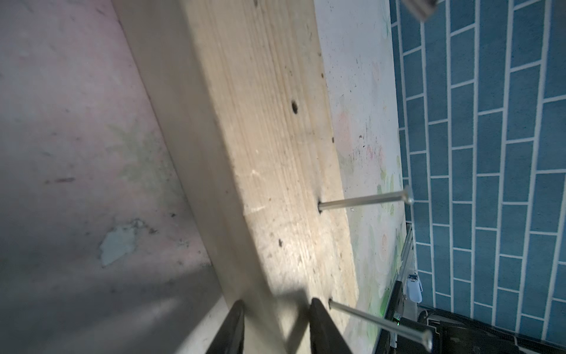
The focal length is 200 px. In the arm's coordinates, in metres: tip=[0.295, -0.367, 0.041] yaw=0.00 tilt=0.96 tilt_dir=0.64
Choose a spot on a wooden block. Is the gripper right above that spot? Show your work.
Wooden block: pixel (228, 59)
Where the gripper would land: (276, 302)
Error right in the picture ≈ -0.035 m
Error up in the picture ≈ 0.089 m
Picture right, in the arm's axes = (cos(yaw), sin(yaw)) = (cos(0.00), sin(0.00)) = (1.000, 0.000)
Picture up, in the arm's axes = (-sin(yaw), cos(yaw)) = (0.000, 1.000)
Move = error right × picture right + error up × picture up = -0.035 × (1.000, 0.000) + 0.089 × (0.000, 1.000) = (-0.035, 0.089) m
New position = tip + move = (0.295, -0.367) + (-0.035, 0.089) = (0.260, -0.278) m
Length of the move = √((-0.035)² + 0.089²) = 0.096 m
Lined up (within 0.02 m)? 0.096 ≥ 0.02, so no
